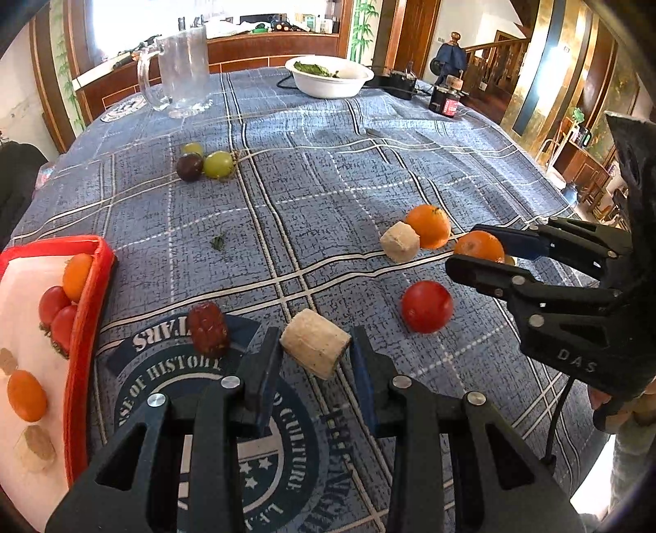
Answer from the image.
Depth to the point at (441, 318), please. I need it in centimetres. 13
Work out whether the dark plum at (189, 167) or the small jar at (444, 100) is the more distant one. small jar
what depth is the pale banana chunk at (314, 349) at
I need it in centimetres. 10
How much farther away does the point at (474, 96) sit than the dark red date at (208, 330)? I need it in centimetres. 208
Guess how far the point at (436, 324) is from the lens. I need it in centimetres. 13
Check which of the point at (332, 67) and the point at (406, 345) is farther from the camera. point at (332, 67)
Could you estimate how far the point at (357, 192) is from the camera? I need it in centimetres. 22
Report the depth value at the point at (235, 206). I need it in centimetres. 19
